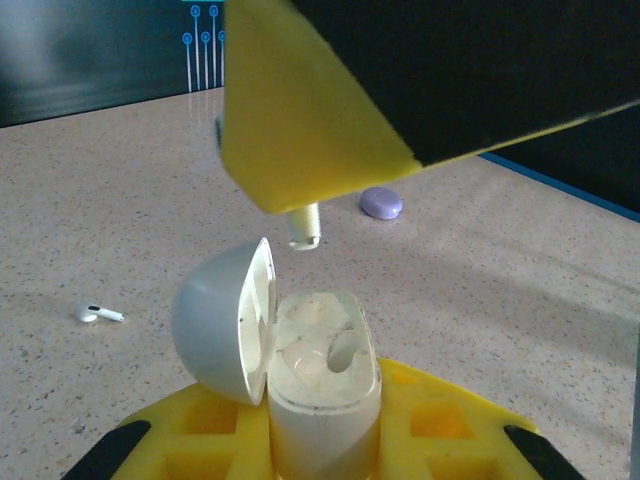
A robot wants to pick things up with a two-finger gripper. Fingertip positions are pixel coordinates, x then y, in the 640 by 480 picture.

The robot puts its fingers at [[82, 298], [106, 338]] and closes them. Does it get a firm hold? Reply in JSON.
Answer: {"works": true}

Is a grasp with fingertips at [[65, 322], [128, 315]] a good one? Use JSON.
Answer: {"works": false, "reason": "slips"}

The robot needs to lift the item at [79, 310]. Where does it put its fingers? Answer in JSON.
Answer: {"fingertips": [[86, 335], [108, 303]]}

